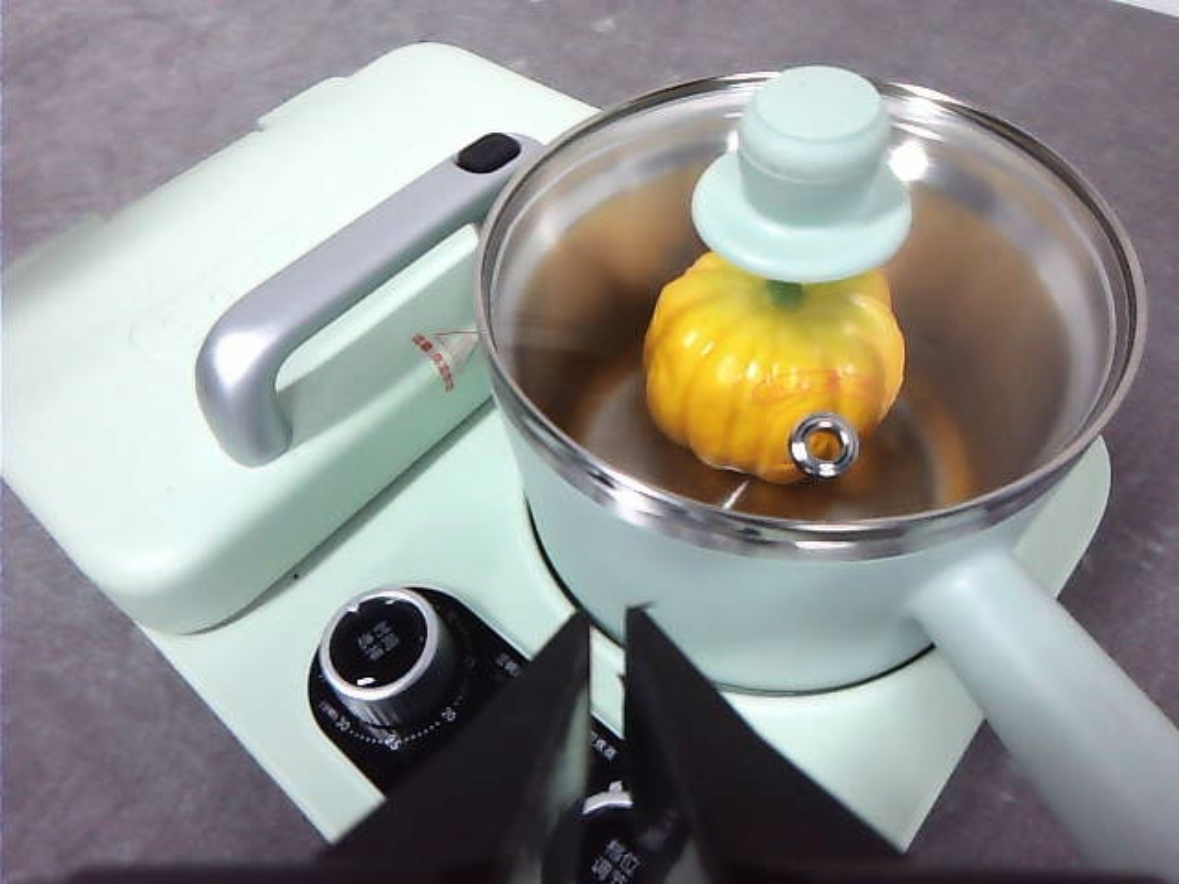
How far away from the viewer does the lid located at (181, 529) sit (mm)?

~239 millimeters

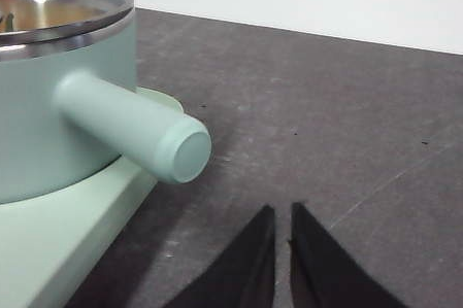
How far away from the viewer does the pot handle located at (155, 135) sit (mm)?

~201 millimeters

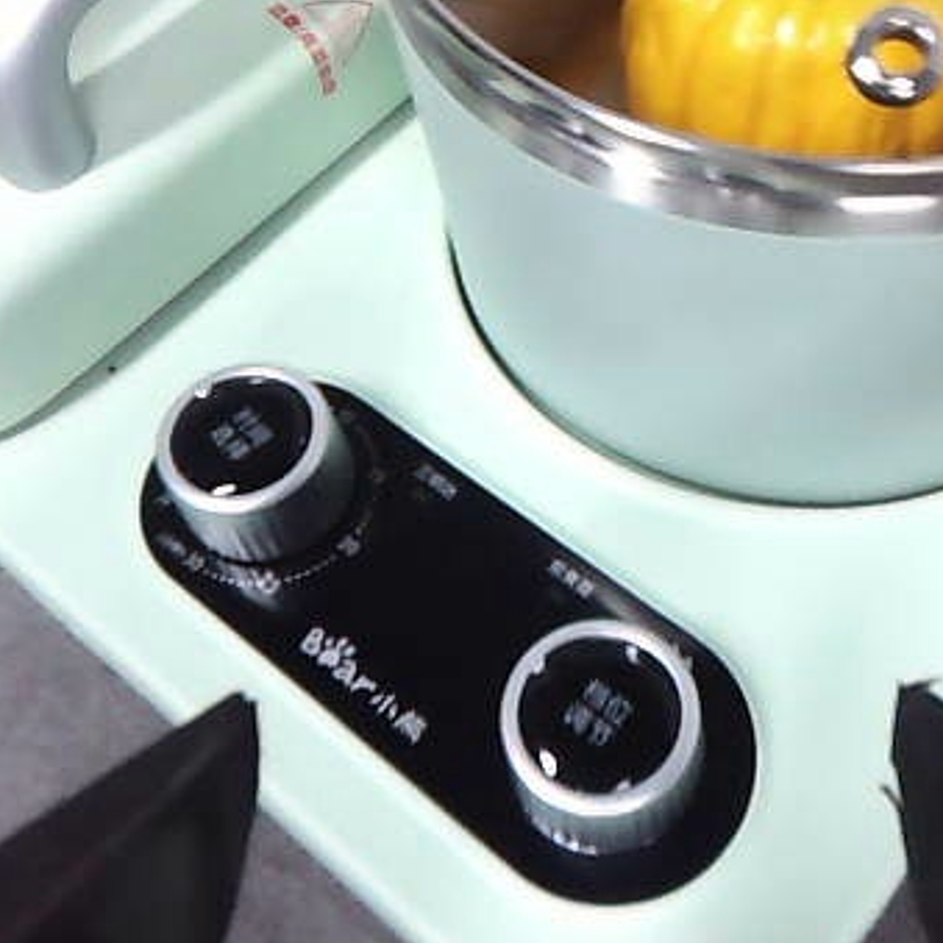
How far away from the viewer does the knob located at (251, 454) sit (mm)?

~231 millimeters

